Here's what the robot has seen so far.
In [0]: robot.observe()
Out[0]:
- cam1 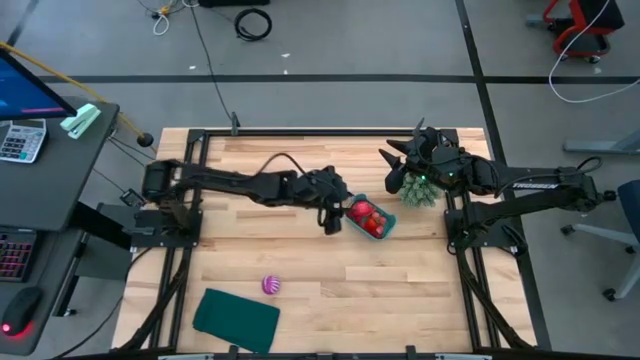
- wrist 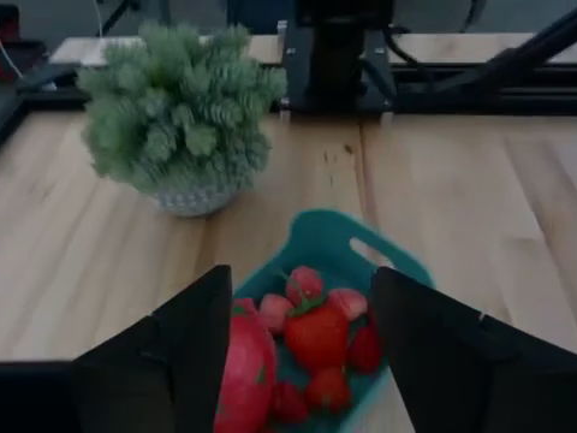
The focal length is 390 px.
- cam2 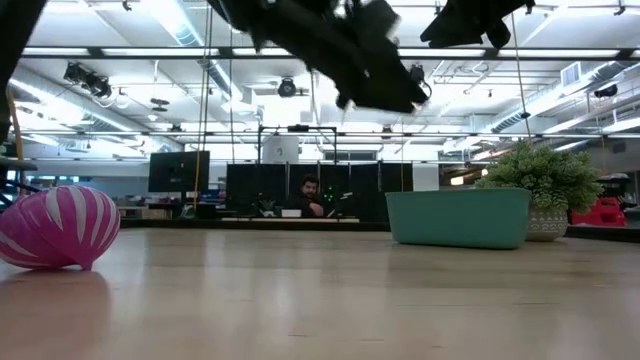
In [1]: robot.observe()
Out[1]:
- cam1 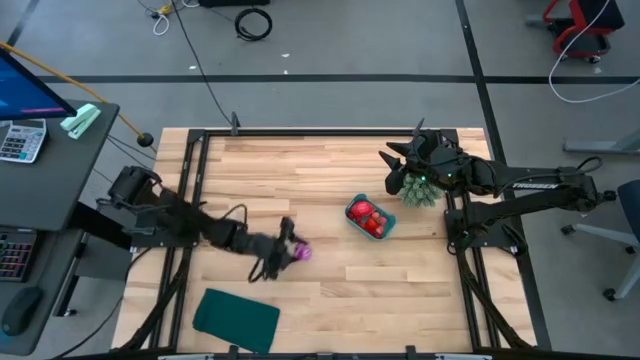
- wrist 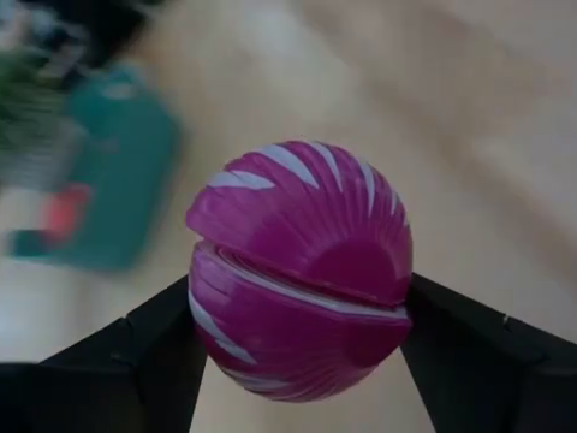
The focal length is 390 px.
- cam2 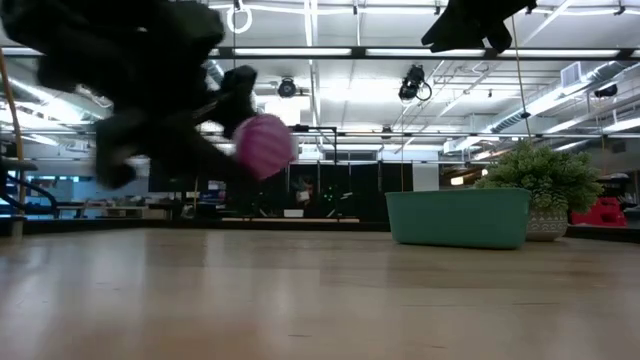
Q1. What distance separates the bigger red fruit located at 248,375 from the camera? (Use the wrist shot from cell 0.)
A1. About 206 mm.

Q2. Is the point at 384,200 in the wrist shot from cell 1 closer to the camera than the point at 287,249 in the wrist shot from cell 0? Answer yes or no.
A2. Yes.

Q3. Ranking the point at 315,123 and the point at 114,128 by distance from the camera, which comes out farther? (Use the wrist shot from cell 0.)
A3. The point at 315,123.

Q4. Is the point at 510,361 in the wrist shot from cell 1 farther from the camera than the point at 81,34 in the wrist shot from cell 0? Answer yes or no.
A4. No.

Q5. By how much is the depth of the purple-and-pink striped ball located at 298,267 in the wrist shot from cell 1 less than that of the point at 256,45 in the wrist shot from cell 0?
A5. 460 mm.

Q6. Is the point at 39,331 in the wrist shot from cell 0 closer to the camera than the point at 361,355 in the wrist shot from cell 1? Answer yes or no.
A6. No.

